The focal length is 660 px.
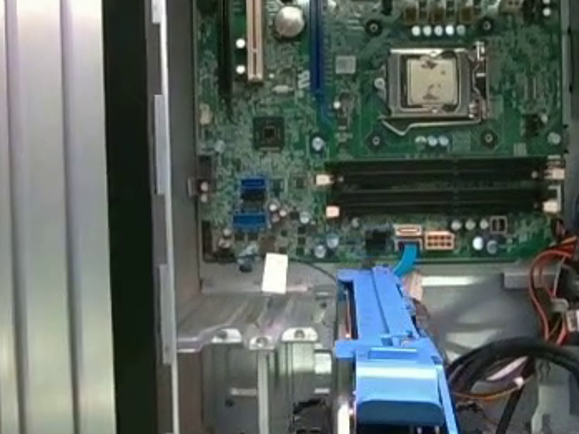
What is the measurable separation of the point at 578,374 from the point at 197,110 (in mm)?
284

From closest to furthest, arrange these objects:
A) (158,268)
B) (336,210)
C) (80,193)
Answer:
(158,268) → (336,210) → (80,193)

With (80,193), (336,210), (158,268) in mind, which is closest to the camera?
(158,268)

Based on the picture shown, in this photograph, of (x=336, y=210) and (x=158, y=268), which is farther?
(x=336, y=210)

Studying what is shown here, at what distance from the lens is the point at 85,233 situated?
0.476 meters

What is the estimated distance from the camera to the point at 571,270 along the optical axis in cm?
41.1

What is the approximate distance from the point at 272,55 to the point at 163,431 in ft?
0.808

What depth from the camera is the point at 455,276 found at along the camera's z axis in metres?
0.444

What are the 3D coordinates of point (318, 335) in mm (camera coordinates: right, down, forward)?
(14, 54, 307)

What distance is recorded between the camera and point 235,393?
18.43 inches

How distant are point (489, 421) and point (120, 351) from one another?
274 mm

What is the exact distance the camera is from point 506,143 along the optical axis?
0.427 meters

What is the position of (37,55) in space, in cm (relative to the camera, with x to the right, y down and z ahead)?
(-17.6, -11.4, 46.8)

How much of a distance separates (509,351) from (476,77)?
6.92 inches

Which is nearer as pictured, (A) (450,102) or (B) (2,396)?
(A) (450,102)

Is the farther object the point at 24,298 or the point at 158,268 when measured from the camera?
the point at 24,298

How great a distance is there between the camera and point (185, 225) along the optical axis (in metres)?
0.420

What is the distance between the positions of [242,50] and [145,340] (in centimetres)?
21.5

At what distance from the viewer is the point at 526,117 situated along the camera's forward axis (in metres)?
0.421

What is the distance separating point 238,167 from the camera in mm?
443

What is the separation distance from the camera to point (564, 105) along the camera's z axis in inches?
16.90

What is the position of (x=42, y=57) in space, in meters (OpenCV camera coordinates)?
(-0.173, -0.113, 0.468)

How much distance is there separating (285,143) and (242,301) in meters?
0.107
